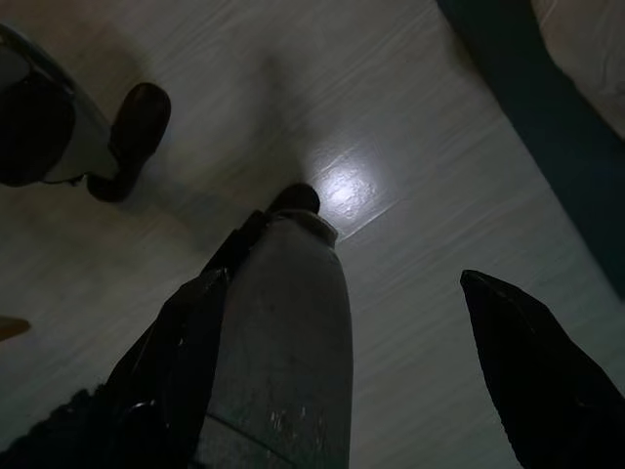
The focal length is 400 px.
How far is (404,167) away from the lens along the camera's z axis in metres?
0.603

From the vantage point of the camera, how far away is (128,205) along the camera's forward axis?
24.30 inches

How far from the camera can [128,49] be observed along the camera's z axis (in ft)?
1.871

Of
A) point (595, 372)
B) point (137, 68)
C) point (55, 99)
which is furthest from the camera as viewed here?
point (137, 68)

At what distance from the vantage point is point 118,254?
632mm

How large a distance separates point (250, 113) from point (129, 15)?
21.5cm

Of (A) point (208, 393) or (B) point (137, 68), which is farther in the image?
(B) point (137, 68)

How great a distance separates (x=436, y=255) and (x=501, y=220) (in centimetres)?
11.4

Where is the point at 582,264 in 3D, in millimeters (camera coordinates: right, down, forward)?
(434, 55, 635)

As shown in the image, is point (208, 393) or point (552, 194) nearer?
point (208, 393)

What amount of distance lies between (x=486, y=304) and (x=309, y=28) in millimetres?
556

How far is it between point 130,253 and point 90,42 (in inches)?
12.44

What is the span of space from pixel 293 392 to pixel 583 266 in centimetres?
67.6

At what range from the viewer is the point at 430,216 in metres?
0.618

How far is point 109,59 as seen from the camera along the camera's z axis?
574mm

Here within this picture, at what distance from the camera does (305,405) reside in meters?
0.125

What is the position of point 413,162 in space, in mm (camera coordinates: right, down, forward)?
(153, -102, 601)

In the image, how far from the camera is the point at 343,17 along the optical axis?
55.4cm

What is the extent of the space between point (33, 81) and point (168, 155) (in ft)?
1.076

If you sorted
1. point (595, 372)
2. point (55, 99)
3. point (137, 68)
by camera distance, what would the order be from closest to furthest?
point (595, 372) < point (55, 99) < point (137, 68)

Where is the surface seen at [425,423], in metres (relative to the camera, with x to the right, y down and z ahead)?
(0.199, 0.342, 0.697)

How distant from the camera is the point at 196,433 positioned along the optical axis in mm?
81
